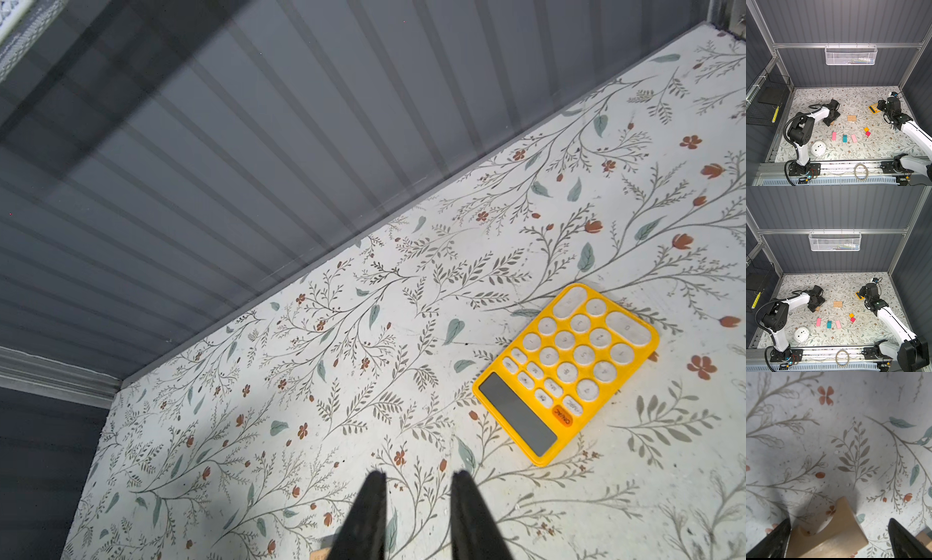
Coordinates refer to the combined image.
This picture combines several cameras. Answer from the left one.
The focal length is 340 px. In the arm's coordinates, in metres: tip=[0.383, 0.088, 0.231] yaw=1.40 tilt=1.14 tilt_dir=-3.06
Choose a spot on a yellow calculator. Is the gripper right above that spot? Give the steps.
Yellow calculator: pixel (565, 372)
Spot straight below the gripper: (556, 522)
Error right in the image ≈ 0.033 m
Error up in the image ≈ 0.097 m
Image right, in the arm's axes = (cos(yaw), sin(yaw)) = (cos(1.40), sin(1.40)) = (0.170, 0.985)
Image up, in the arm's axes = (-sin(yaw), cos(yaw)) = (-0.985, 0.170)
Move = error right × image right + error up × image up = 0.033 × (0.170, 0.985) + 0.097 × (-0.985, 0.170) = (-0.090, 0.049) m
New position = tip + move = (0.383, 0.088) + (-0.090, 0.049) = (0.293, 0.137) m
Distance to move = √((-0.090)² + 0.049²) = 0.102 m
Lined up (within 0.02 m)? 0.102 ≥ 0.02, so no
